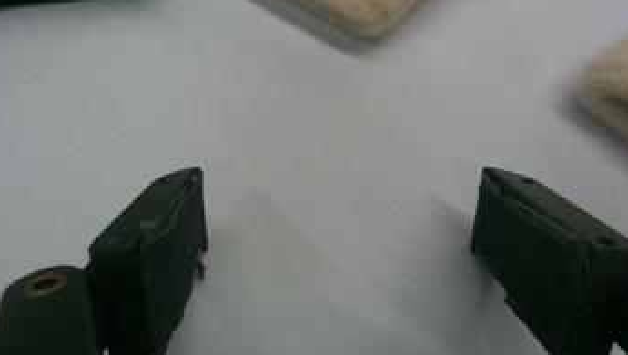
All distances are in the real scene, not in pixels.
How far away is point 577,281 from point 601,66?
0.283ft

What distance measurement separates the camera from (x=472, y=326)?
9.8cm

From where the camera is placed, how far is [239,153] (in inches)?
4.70

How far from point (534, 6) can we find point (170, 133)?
14.4 cm

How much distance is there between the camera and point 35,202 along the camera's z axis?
0.364 ft

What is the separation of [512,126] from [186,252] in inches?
4.13

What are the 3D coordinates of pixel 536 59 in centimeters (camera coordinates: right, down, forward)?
(7.9, -4.2, 14.0)

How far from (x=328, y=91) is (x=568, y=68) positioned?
3.35 inches

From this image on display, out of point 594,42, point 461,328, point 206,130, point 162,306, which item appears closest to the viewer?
point 162,306

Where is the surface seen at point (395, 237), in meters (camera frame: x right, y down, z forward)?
(0.022, 0.016, 0.108)

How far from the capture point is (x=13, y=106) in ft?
0.416

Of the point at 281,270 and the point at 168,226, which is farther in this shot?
the point at 281,270

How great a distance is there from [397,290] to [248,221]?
0.043 metres

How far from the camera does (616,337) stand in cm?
6.2

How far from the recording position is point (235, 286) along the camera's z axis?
10.1 cm

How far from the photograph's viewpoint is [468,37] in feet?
0.473

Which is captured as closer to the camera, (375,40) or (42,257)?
(42,257)

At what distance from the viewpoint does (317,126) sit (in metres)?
0.124

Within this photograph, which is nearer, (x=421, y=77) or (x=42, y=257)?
(x=42, y=257)

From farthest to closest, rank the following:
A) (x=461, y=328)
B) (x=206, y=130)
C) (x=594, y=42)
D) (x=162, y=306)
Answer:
(x=594, y=42), (x=206, y=130), (x=461, y=328), (x=162, y=306)

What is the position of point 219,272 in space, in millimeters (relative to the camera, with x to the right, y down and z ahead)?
(-25, 25, 103)

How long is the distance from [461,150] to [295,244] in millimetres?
58

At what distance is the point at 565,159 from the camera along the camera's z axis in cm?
12.1
